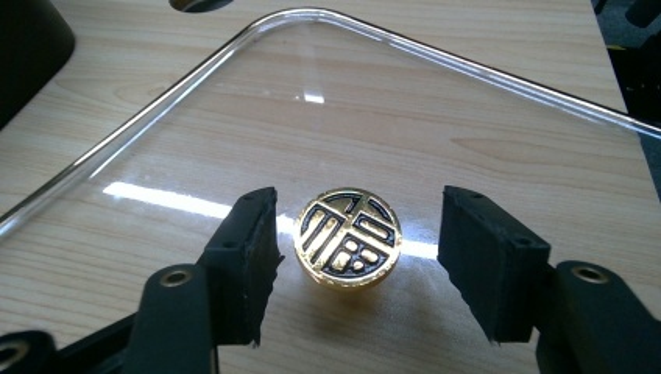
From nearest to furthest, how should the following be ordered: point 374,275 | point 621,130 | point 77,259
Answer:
point 374,275
point 77,259
point 621,130

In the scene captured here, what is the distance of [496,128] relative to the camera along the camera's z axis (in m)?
0.161

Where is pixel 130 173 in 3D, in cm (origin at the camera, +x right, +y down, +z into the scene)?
(-9.2, -0.6, 15.6)

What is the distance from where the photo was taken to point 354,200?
0.120 metres

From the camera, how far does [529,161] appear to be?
0.151 m

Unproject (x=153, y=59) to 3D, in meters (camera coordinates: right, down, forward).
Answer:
(-0.104, -0.075, 0.199)

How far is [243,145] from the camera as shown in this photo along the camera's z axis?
162mm

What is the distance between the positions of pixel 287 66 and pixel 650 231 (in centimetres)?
18.2

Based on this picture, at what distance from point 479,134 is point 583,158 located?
4.6 centimetres

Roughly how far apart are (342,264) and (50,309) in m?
0.110

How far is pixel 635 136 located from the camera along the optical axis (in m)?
0.156

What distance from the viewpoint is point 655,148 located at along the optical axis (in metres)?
0.156

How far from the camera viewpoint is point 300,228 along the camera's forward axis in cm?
9.8

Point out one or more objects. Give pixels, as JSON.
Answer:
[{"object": "glass lid", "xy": [234, 53]}]

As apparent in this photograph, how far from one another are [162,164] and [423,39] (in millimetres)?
159

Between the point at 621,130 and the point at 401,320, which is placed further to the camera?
the point at 621,130

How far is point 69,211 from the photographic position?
5.75 inches

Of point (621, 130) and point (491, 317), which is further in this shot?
point (621, 130)
